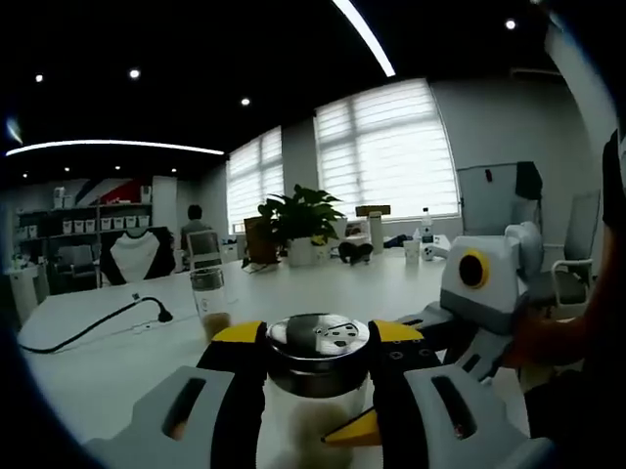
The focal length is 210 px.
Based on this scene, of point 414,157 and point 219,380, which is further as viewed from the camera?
point 414,157

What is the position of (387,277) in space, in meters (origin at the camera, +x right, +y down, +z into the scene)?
(0.205, 0.137, 0.586)

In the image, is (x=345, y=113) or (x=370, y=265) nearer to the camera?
(x=370, y=265)

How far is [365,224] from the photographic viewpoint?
74.85 inches

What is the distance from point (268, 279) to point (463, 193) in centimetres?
180.5

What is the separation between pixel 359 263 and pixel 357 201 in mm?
1736

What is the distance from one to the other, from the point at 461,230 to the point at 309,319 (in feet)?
7.347

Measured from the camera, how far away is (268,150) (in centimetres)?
328.0

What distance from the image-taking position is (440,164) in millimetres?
1876

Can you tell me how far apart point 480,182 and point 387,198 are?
1098mm

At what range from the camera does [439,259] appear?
2.356ft

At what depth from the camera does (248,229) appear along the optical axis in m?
1.063

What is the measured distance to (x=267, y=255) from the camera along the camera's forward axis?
1.014 m

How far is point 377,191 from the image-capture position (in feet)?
7.652

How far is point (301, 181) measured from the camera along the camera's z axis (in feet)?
9.463

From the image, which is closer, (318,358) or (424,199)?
(318,358)

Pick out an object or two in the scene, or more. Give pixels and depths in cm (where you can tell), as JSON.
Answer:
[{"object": "seasoning bottle", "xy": [318, 376], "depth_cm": 7.0}, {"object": "white tabletop", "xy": [108, 371]}]

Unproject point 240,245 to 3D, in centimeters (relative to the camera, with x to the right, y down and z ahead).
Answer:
(-84.2, 14.1, 206.3)
